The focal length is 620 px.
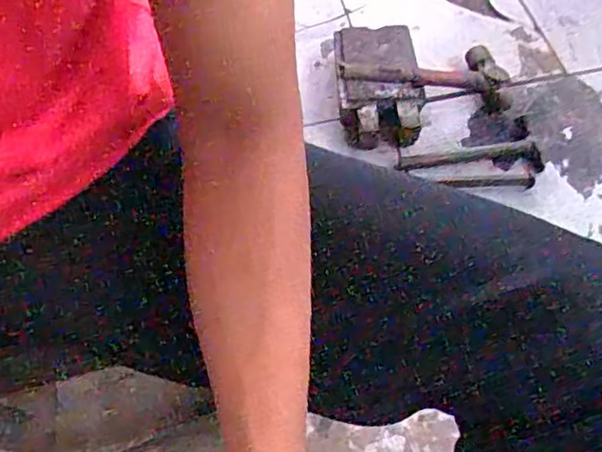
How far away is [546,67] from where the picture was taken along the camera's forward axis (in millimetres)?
956

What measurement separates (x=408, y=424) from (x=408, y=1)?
70.3 centimetres

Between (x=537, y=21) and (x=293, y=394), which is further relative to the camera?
(x=537, y=21)

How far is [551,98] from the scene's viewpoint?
0.915m

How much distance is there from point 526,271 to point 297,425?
1.863 feet

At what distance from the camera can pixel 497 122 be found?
2.989ft

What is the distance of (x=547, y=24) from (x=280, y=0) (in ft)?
2.751

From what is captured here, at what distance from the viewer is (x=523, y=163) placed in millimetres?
870

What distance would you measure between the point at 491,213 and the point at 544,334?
0.584 ft

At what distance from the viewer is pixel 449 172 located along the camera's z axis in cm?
90.5

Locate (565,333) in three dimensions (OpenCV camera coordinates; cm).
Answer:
(33.4, 13.5, 78.6)

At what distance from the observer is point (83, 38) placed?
356 mm

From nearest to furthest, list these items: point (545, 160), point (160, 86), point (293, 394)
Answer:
point (293, 394), point (160, 86), point (545, 160)

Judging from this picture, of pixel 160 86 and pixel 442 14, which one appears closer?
pixel 160 86

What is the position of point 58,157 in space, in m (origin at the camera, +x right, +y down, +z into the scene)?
(-0.142, -0.040, 0.365)

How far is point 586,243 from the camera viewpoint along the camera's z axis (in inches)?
31.35

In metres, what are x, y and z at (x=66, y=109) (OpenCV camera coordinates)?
(-0.135, -0.067, 0.357)

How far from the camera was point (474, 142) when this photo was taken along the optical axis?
911mm

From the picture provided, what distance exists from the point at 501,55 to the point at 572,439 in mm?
571

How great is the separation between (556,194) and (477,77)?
0.713 feet

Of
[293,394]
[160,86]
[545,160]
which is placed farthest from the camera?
[545,160]

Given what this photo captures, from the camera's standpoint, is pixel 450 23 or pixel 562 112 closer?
pixel 562 112

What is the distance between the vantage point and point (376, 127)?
2.871 ft
